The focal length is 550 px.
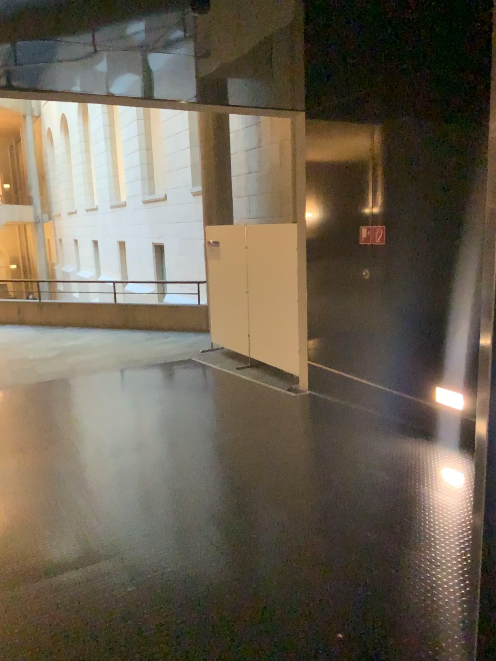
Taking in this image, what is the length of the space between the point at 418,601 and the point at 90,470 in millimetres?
2419

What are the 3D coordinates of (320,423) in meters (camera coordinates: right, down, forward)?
(0.62, 0.85, 4.66)

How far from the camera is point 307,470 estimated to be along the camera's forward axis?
3.71 metres

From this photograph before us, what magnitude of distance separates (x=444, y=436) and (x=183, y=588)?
8.18ft

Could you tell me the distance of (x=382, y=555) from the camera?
104 inches

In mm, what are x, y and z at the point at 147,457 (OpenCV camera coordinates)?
(-739, 993, 4086)

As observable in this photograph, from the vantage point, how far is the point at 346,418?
15.7 feet

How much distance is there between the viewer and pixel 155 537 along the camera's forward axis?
2977 millimetres

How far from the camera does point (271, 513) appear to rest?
312 cm

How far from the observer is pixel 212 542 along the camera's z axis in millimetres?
2877

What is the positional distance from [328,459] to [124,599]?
1.85 m

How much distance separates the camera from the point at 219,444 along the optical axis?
4.27 metres

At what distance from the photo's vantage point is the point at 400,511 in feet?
9.92

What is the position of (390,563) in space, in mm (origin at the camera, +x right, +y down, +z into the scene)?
(671, 1123, 2580)

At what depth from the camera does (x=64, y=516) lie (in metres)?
3.25

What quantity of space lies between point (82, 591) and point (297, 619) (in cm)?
100
